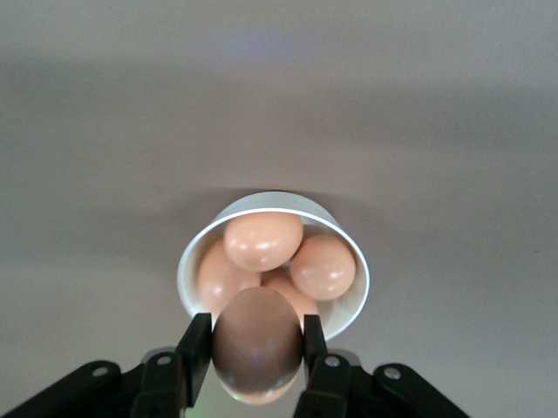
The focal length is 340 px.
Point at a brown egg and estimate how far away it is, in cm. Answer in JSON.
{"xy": [262, 239], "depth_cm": 19.6}
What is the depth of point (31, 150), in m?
0.218
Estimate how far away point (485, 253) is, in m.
0.251
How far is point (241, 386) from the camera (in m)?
0.132
